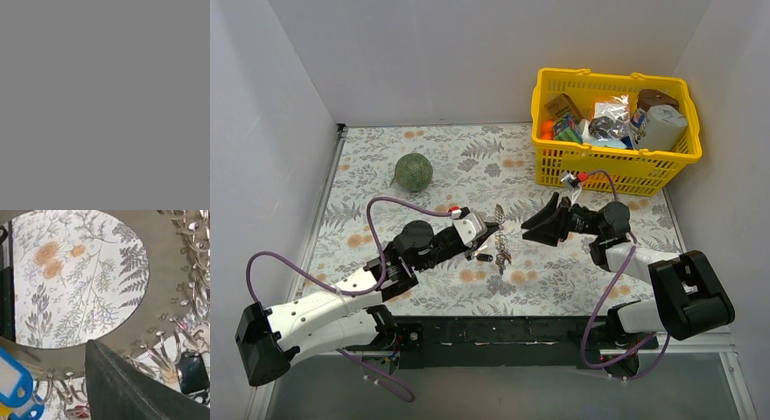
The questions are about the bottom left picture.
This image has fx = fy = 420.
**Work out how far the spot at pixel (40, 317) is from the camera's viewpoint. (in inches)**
19.0 inches

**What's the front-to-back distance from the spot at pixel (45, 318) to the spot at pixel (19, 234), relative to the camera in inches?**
5.7 inches

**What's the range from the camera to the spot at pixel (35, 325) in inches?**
18.7 inches

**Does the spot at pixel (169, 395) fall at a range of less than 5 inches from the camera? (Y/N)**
Y

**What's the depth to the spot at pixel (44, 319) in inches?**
18.8 inches

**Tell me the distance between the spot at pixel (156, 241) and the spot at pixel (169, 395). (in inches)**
4.6 inches

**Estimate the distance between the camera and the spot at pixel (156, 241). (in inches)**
8.0 inches

